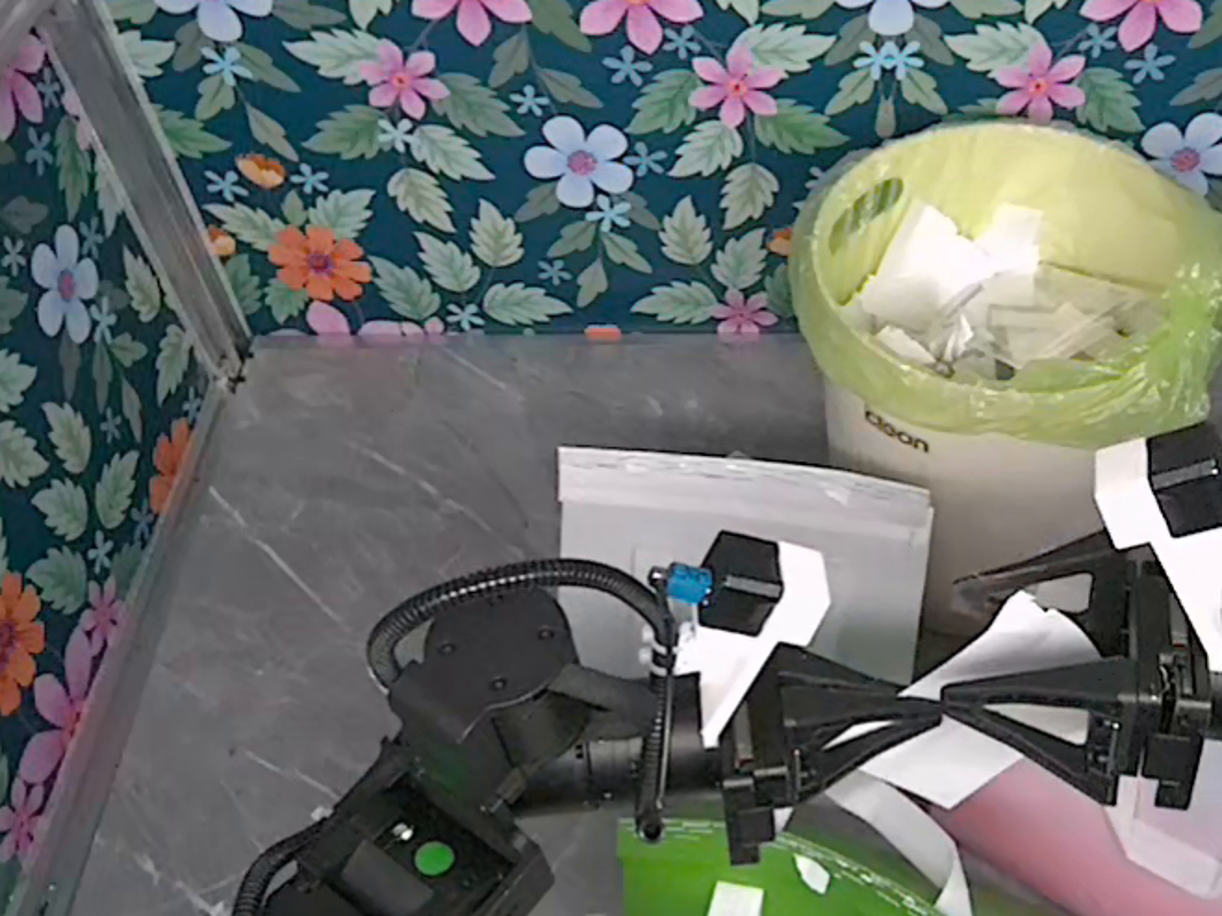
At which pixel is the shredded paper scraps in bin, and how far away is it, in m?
(989, 299), 1.018 m
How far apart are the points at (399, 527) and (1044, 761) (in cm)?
70.5
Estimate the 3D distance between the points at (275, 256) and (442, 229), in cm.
15.6
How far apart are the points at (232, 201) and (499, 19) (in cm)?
30.7
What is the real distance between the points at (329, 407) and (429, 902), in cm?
74.4
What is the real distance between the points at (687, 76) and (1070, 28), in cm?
29.7
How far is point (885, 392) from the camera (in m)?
0.83
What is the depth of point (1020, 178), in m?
0.98
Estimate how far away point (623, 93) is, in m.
1.07
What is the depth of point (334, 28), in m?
1.02
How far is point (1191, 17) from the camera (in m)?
1.02
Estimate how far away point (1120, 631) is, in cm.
59.3
